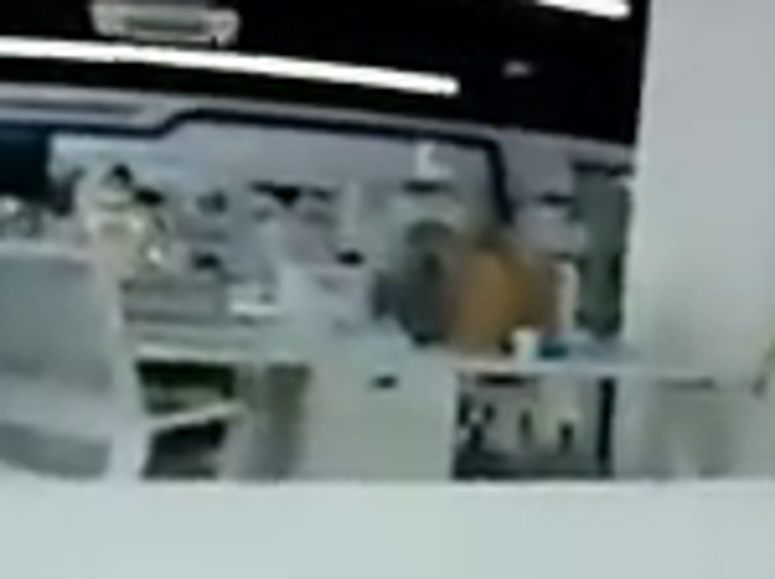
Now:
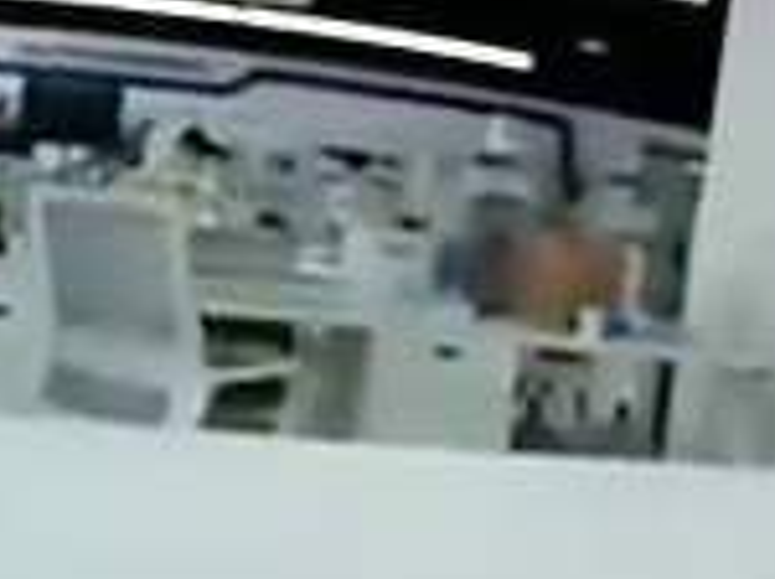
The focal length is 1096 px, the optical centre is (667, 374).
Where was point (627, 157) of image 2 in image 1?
[557, 176]
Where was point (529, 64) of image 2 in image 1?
[454, 89]
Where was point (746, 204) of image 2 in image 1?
[676, 215]
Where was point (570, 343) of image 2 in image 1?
[507, 367]
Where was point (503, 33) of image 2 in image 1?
[427, 59]
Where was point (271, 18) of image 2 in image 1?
[195, 57]
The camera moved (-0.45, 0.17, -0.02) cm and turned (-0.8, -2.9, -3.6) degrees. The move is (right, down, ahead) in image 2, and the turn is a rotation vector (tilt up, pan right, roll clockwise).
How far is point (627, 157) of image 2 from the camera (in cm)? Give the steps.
In image 1: (557, 176)
Lens distortion: small
Corrected for the turn = (557, 176) rotated by (0.8, 2.9, 3.6) degrees = (626, 156)
Disparity in x = 626 - 627 = -1 px, too small to triangulate
Depth by eye ≈ 488.1 cm
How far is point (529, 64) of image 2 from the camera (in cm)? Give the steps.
In image 1: (454, 89)
Lens distortion: too large to triangulate
Depth by eye ≈ 500.3 cm
